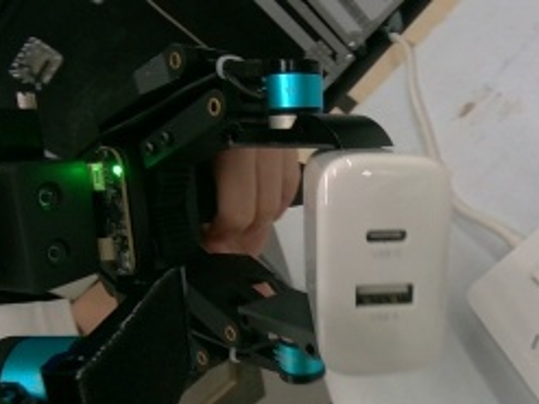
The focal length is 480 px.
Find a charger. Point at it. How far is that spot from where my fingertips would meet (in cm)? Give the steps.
Where the fingertips would meet: at (366, 289), depth ≈ 11.2 cm
Charger: at (376, 191), depth ≈ 8.9 cm
Forward = object depth - fingertip depth = 8.9 - 11.2 = -2.3 cm
Right of the fingertips ≈ 0.0 cm
Down from the fingertips ≈ -2.0 cm
Distance = sqrt(forward^2 + right^2 + down^2) = sqrt((-2.3)^2 + 0.0^2 + (-2.0)^2) = 3.0 cm
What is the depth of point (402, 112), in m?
0.46
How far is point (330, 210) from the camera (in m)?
0.09
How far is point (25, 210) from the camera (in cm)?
14.1
